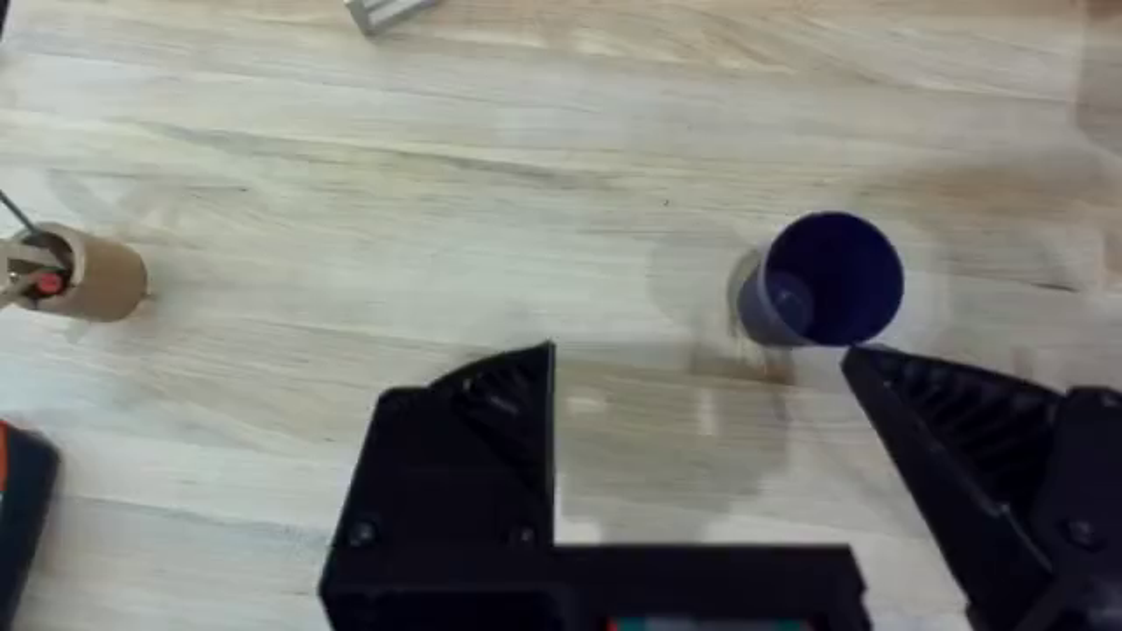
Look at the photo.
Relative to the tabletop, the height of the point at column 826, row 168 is 0 mm.
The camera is 447 mm above the tabletop.
